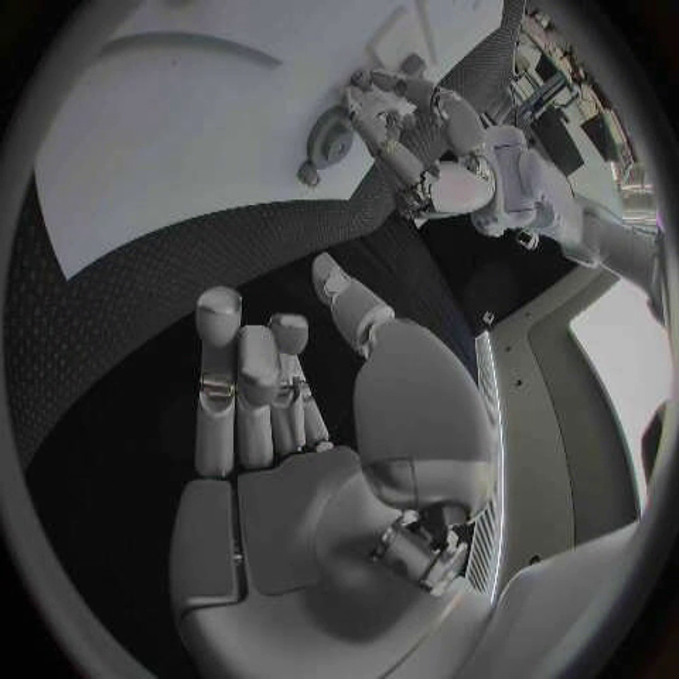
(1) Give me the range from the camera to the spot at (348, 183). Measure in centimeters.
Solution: 27.7 centimeters
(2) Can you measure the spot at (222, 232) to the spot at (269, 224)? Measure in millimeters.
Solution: 71 millimeters
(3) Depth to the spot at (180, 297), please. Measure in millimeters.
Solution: 181 millimeters
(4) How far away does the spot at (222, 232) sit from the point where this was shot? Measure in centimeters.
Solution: 16.9 centimeters
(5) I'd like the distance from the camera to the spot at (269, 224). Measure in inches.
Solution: 8.8 inches
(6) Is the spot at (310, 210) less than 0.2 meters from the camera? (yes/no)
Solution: no
